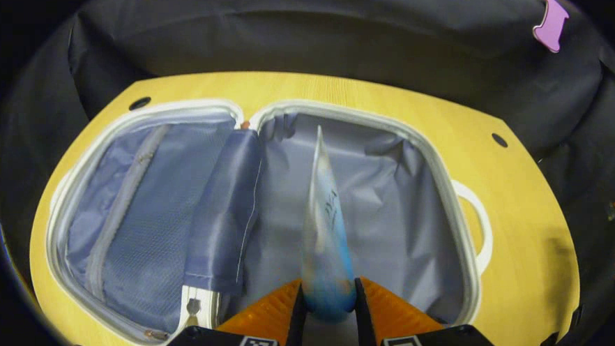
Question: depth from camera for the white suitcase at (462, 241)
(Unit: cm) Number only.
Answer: 14

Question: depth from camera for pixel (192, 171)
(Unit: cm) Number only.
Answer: 19

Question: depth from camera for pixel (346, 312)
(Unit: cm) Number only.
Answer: 11

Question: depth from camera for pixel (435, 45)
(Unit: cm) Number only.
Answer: 36

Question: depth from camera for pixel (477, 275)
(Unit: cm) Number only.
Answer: 11

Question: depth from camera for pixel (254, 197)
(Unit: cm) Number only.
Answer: 18

